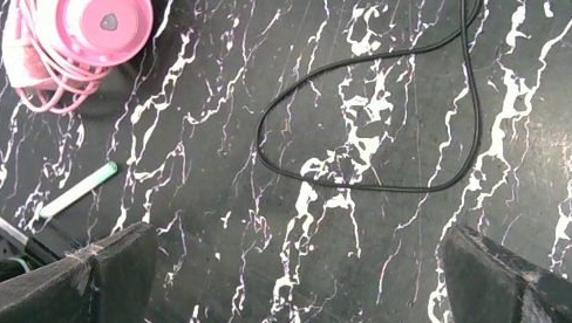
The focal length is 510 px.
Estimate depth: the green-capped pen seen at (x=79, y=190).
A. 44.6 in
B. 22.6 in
B
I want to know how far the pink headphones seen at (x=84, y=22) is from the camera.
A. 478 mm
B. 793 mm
A
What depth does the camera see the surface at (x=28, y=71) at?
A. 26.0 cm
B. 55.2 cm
B
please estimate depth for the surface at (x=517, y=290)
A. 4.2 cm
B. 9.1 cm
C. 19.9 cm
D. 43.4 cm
B
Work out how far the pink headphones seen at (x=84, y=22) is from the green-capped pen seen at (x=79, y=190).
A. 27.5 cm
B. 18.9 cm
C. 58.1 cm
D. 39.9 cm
B
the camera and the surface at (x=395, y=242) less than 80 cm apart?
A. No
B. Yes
B
